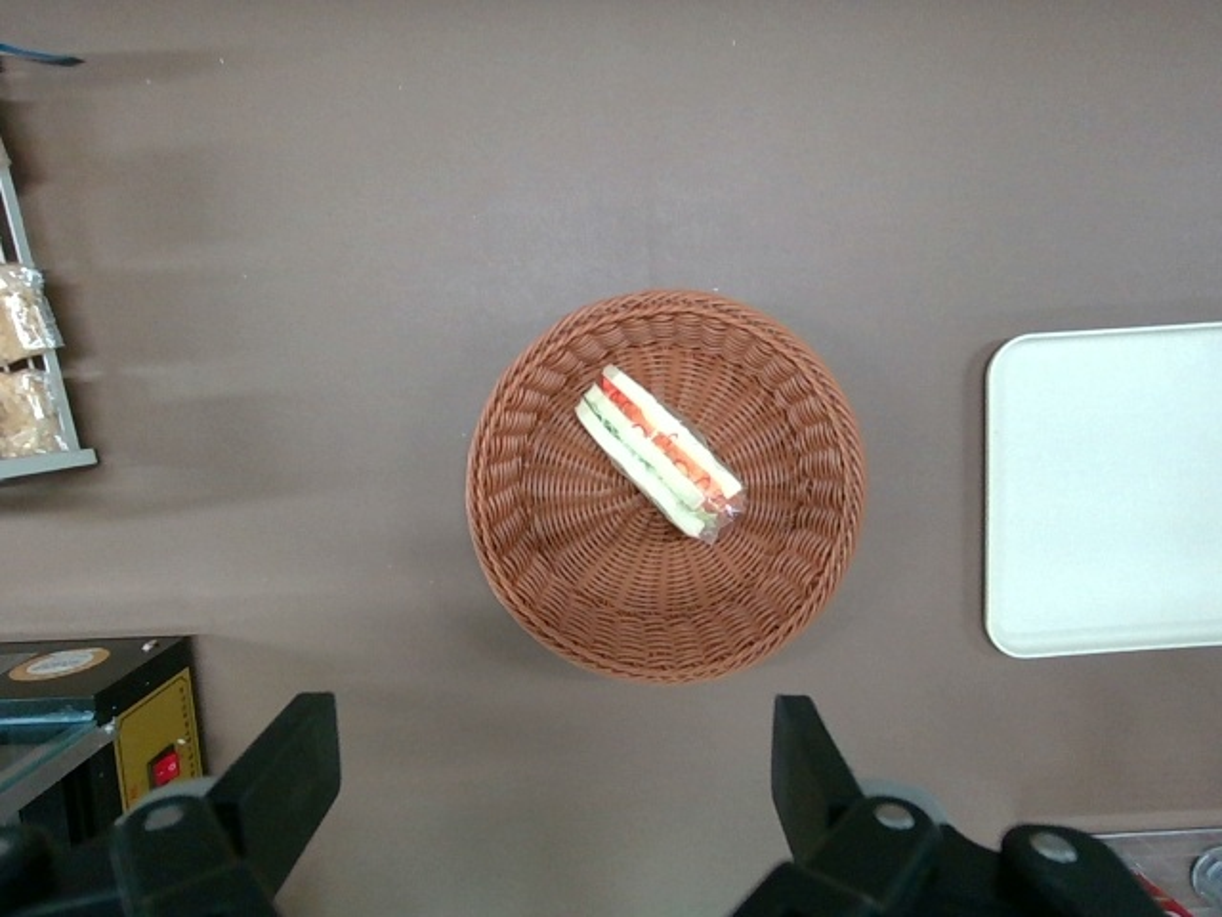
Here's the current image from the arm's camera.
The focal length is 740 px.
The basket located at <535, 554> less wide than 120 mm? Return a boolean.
false
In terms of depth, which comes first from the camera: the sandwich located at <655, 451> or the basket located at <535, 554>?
the sandwich
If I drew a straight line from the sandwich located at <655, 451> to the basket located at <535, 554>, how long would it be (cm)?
15.0 cm
